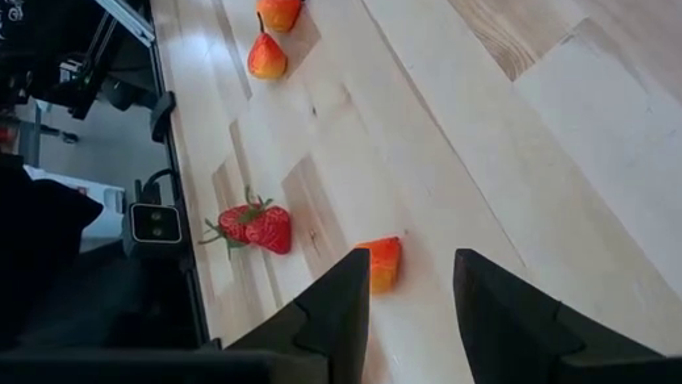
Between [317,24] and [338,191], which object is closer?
[338,191]

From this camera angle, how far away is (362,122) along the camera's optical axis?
0.284 metres

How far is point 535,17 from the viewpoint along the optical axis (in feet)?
0.676

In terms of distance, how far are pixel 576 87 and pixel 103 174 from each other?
12.465ft

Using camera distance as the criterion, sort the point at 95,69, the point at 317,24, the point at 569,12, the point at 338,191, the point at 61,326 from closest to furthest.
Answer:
the point at 569,12 < the point at 338,191 < the point at 317,24 < the point at 61,326 < the point at 95,69

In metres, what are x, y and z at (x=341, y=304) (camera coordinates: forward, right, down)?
(0.074, 0.000, 0.019)

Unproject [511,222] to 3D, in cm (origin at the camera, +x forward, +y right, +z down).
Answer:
(19.9, 8.2, 1.5)

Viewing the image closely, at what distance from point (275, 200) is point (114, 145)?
3494 millimetres

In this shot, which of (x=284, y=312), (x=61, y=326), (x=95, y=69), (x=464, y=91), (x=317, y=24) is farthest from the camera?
(x=95, y=69)

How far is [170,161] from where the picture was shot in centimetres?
50.3

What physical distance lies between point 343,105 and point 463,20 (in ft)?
0.325

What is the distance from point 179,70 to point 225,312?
1.012 feet

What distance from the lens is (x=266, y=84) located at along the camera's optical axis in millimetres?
378

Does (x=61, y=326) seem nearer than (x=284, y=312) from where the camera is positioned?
No

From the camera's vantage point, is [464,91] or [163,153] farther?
[163,153]

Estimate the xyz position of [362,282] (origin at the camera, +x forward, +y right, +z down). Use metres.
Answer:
(0.084, 0.004, 0.018)

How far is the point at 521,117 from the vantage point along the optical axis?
0.204 meters

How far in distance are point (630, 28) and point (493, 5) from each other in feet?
0.238

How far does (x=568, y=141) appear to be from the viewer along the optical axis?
0.186 meters

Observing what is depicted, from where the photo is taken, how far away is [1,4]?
4.324 feet

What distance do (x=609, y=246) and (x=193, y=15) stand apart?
0.509 metres

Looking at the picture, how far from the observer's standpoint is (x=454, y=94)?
0.769ft

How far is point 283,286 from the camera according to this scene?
317mm
